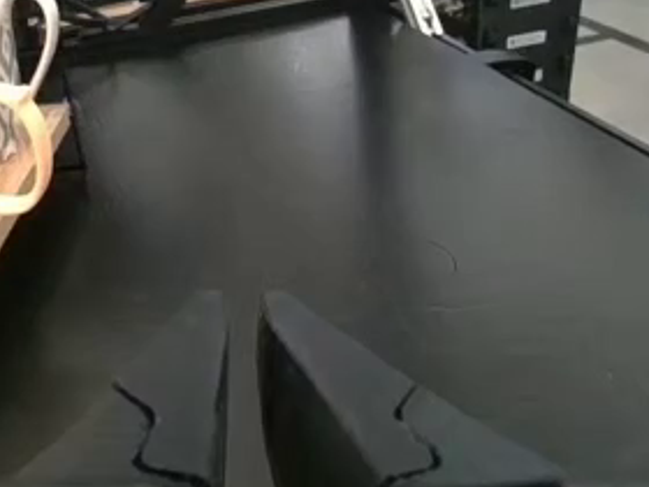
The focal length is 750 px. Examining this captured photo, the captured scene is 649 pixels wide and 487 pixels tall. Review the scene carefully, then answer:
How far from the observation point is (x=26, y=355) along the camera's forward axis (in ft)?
1.095

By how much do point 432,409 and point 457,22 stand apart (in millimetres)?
800

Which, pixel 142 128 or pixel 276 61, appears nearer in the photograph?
pixel 142 128

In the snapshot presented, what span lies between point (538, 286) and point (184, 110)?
30.8 centimetres

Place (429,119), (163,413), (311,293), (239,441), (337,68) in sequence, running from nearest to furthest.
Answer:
(163,413) → (239,441) → (311,293) → (429,119) → (337,68)

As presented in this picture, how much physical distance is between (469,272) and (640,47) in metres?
3.102

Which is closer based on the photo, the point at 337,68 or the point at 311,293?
the point at 311,293

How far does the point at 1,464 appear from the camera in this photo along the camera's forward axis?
28.0 centimetres

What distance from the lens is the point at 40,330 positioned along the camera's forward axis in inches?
13.71

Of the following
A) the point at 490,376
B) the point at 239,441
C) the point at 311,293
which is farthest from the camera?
the point at 311,293

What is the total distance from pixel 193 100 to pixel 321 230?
21.8 centimetres

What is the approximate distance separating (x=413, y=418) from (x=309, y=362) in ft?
0.049

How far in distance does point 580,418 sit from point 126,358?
0.603 feet

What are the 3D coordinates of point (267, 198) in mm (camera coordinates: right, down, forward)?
(-35, -27, 450)

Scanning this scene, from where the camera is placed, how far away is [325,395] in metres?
0.075

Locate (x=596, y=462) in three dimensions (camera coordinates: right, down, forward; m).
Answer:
(0.091, 0.075, 0.287)

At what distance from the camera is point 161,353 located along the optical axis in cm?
8.2

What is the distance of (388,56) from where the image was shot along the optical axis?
0.643 meters

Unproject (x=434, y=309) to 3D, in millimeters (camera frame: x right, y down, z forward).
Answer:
(48, 30, 360)

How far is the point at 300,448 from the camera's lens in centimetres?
8.4

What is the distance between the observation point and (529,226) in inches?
16.42

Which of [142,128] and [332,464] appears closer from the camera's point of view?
[332,464]

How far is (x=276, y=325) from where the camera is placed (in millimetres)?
93
